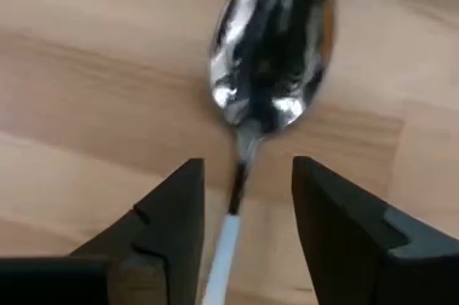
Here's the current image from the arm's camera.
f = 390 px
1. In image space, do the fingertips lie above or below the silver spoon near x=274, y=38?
below
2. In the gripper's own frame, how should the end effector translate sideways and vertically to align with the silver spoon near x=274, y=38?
0.6 centimetres right, then 3.5 centimetres up
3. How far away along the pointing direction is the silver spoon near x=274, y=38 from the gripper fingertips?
roughly 1.4 centimetres
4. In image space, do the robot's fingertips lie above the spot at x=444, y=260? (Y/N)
Y
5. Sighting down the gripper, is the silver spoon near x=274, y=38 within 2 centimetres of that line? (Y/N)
N
